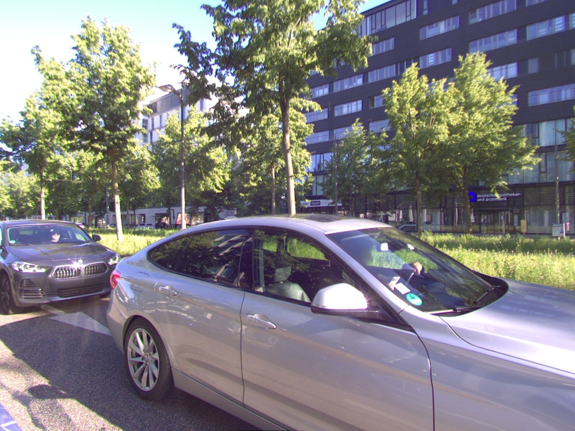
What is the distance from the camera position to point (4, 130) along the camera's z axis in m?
20.6

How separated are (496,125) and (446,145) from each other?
10606 millimetres

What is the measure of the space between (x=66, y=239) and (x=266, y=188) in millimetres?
30699

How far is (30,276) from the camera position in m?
5.25

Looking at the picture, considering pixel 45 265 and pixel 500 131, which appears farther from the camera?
pixel 500 131

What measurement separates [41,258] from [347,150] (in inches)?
1196

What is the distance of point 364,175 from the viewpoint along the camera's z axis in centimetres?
3401

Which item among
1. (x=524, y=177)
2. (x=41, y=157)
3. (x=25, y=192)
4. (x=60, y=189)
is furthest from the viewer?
(x=25, y=192)

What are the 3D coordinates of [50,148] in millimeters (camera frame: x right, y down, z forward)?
(-15110, -4139, 21855)

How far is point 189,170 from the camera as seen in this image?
29914mm

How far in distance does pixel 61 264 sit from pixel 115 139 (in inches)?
433

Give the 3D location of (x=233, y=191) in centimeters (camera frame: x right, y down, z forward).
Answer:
(-610, -263, 3992)

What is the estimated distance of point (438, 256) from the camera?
2909mm

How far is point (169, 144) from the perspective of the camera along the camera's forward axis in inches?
1206

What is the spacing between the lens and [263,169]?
2890cm

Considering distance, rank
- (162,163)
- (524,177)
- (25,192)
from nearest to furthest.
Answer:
1. (162,163)
2. (524,177)
3. (25,192)

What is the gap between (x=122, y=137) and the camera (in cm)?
1489

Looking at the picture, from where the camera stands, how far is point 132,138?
15220mm

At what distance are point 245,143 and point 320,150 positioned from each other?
134ft

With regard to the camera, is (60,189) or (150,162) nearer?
(150,162)

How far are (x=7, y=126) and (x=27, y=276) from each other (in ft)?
69.9

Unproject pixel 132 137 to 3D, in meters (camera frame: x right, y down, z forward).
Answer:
(-6.80, -3.33, 15.24)

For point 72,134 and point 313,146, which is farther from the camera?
point 313,146
